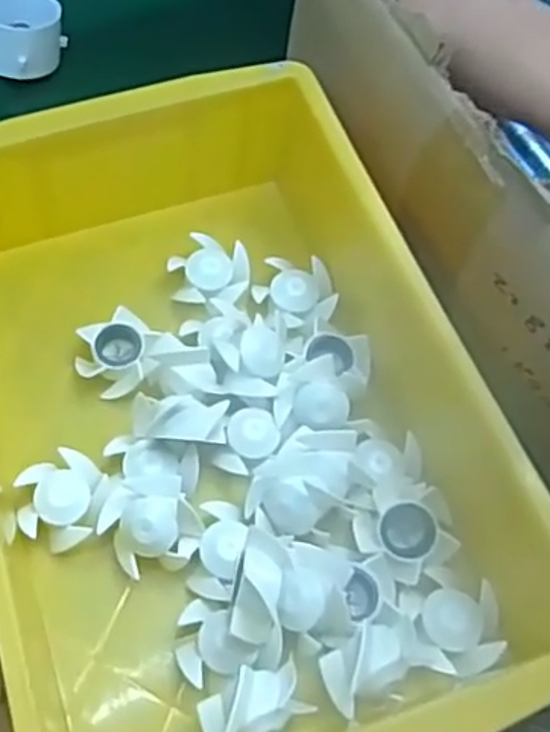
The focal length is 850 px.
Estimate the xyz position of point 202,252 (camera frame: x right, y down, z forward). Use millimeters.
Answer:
(-39, -60, 437)

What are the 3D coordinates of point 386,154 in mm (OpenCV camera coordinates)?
(53, -104, 414)

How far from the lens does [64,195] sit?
1.360 feet

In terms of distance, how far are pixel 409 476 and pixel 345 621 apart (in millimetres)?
78

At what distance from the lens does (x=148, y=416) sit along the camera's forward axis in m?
0.374

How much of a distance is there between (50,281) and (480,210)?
21.9 centimetres

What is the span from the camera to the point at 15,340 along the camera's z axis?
1.366ft

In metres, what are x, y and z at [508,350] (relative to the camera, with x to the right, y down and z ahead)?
(0.100, -0.009, 0.388)

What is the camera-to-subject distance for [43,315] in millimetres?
429

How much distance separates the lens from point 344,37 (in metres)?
0.416

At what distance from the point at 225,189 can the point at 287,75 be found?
0.252 ft

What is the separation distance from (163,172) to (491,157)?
16.6 centimetres

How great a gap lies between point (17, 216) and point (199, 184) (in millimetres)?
101

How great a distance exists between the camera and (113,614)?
37.2 centimetres

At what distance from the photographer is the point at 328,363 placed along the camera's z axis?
40.6 centimetres

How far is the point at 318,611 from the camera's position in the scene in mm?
351

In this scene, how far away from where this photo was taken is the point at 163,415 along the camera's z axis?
1.216ft

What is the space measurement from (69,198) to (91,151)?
0.029 meters
